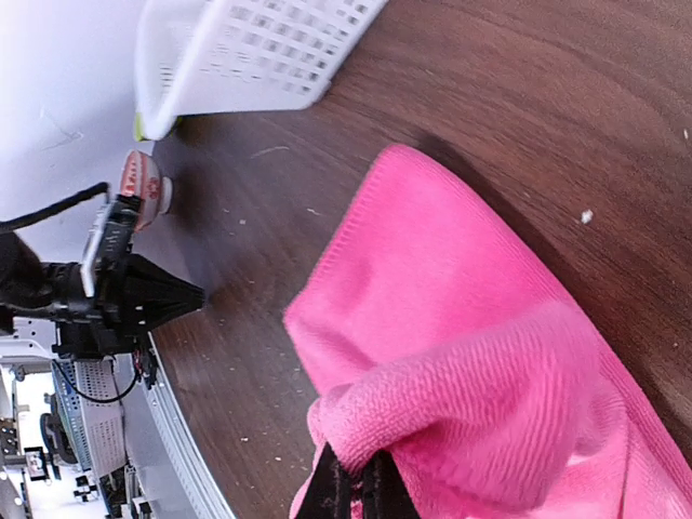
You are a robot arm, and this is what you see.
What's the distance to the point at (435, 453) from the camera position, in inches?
about 3.3 inches
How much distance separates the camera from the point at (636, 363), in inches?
about 4.1 inches
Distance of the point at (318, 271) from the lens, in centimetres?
about 20.7 centimetres
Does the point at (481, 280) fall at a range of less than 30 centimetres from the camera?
yes
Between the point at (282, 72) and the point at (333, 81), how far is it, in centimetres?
about 4.7 centimetres
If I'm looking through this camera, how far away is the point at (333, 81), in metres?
about 0.224 metres
